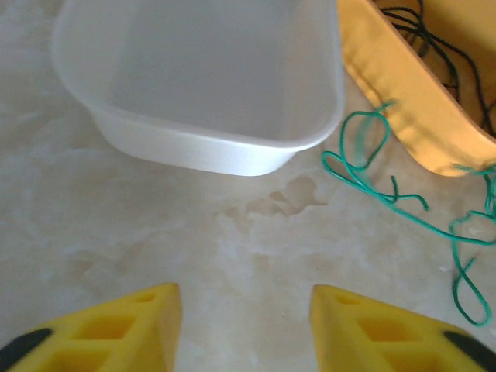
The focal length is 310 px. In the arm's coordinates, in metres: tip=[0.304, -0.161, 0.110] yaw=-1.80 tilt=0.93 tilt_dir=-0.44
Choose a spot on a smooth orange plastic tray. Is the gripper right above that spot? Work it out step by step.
Smooth orange plastic tray: pixel (439, 131)
Where the gripper would land: (198, 315)
Error right in the image ≈ 0.157 m
Error up in the image ≈ 0.125 m
Image right, in the arm's axes = (cos(yaw), sin(yaw)) = (cos(-1.80), sin(-1.80)) = (-0.227, -0.974)
Image up, in the arm's axes = (-sin(yaw), cos(yaw)) = (0.974, -0.227)
Move = error right × image right + error up × image up = 0.157 × (-0.227, -0.974) + 0.125 × (0.974, -0.227) = (0.086, -0.181) m
Goal = tip + move = (0.304, -0.161) + (0.086, -0.181) = (0.390, -0.342) m
Distance to move = √(0.086² + (-0.181)²) = 0.200 m
Lined up (within 0.02 m)? 0.200 ≥ 0.02, so no
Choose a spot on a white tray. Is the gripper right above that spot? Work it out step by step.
White tray: pixel (214, 85)
Where the gripper would land: (198, 315)
Error right in the image ≈ -0.002 m
Error up in the image ≈ 0.170 m
Image right, in the arm's axes = (cos(yaw), sin(yaw)) = (cos(-1.80), sin(-1.80)) = (-0.227, -0.974)
Image up, in the arm's axes = (-sin(yaw), cos(yaw)) = (0.974, -0.227)
Move = error right × image right + error up × image up = -0.002 × (-0.227, -0.974) + 0.170 × (0.974, -0.227) = (0.166, -0.037) m
Goal = tip + move = (0.304, -0.161) + (0.166, -0.037) = (0.470, -0.198) m
Distance to move = √(0.166² + (-0.037)²) = 0.170 m
Lined up (within 0.02 m)? 0.170 ≥ 0.02, so no
